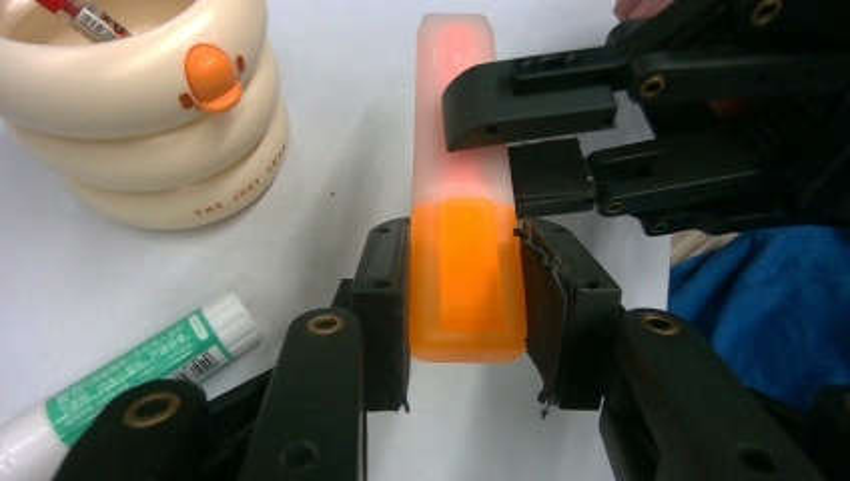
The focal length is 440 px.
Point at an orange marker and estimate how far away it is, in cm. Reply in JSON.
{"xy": [468, 295], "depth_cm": 8.4}
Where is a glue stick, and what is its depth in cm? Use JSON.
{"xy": [213, 335], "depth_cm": 16.6}
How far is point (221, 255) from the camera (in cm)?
20.5
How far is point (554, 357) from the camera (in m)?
0.074
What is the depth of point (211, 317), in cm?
16.8
